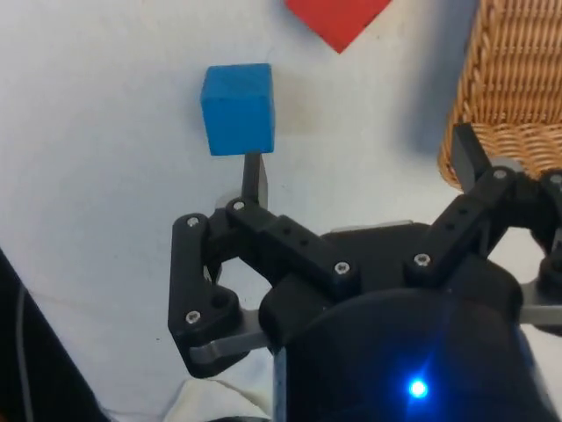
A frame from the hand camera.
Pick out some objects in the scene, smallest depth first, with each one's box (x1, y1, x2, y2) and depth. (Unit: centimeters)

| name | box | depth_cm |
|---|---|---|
| red block | [286, 0, 391, 53] | 33.9 |
| blue cube | [201, 64, 275, 156] | 37.7 |
| wicker basket | [438, 0, 562, 186] | 40.3 |
| white cloth | [164, 380, 270, 422] | 71.9 |

